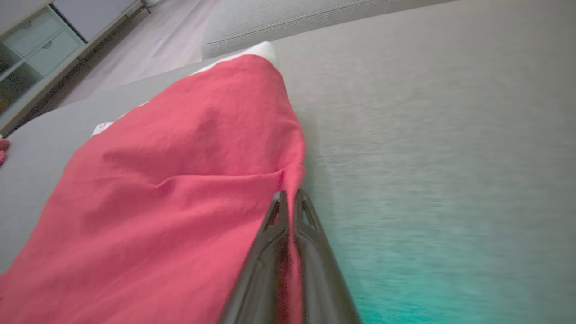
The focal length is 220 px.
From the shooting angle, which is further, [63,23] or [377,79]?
[63,23]

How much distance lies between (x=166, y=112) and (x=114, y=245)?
0.073 meters

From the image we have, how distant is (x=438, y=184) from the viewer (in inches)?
4.20

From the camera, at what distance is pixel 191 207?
107 millimetres

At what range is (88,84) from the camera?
1.627 meters

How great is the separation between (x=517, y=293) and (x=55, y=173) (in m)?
0.358

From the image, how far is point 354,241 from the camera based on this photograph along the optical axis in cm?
10.3

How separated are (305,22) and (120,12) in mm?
2645

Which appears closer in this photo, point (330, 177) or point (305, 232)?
point (305, 232)

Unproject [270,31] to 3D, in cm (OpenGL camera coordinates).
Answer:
(-3.1, 26.3, -38.9)

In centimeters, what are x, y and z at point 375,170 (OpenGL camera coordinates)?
(4.7, 0.5, -11.9)

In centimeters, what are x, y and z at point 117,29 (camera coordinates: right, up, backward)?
(-188.3, 166.7, -234.7)

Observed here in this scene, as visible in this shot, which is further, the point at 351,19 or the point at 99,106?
the point at 351,19

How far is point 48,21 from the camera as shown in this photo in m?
1.484

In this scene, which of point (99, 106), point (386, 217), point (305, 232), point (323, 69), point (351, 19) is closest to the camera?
point (305, 232)

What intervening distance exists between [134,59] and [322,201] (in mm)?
2098

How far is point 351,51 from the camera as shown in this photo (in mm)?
190

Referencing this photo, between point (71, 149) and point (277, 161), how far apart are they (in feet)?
0.873

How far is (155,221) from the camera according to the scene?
0.104 m

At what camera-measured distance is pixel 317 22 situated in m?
0.363

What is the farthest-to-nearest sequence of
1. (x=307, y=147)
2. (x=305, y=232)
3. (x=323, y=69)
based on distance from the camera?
(x=323, y=69)
(x=307, y=147)
(x=305, y=232)

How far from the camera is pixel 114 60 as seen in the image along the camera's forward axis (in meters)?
1.768

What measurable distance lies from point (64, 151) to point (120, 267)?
0.239 metres
